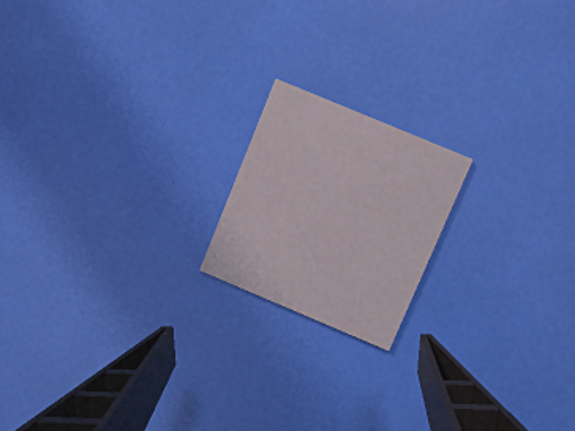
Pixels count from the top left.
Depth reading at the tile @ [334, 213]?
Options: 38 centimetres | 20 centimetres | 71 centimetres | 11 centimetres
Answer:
20 centimetres
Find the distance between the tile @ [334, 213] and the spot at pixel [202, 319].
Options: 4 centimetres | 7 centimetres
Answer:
7 centimetres
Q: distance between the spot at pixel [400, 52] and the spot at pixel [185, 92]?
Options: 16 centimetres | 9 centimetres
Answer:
9 centimetres
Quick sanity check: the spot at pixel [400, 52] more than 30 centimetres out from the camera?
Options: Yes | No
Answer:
No
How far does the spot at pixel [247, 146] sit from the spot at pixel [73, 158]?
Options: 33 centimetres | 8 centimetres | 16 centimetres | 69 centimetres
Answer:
8 centimetres
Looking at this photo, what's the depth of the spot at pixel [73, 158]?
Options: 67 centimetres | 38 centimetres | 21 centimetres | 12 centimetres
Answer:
21 centimetres
